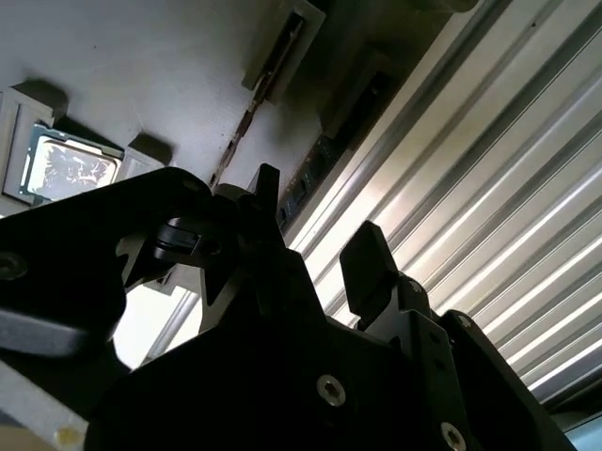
Question: How far does the camera sit from the surface at (137, 245) in centimeters? Just the number.
Answer: 8.8

Question: How far does the camera sit from the surface at (335, 84) in centimeters? Just the number.
Answer: 15.7

Question: How far does the camera sit from the surface at (530, 241) in centimeters? Just the number.
Answer: 20.8

Question: How far does the camera sit from the surface at (64, 184) in centimeters? Just the number.
Answer: 16.5

